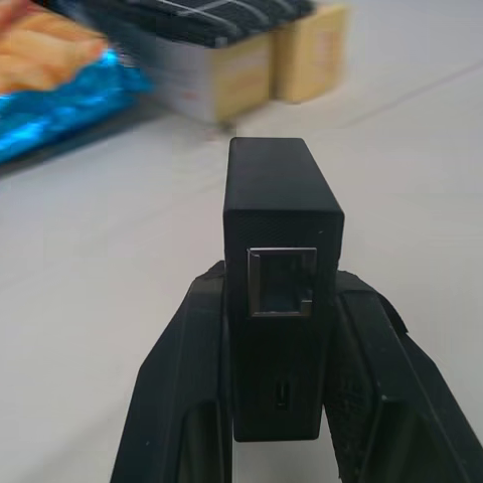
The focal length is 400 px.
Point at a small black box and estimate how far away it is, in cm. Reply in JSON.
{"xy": [282, 211], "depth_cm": 6.6}
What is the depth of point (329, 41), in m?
0.310
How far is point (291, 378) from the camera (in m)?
0.075
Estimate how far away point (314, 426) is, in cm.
8.1
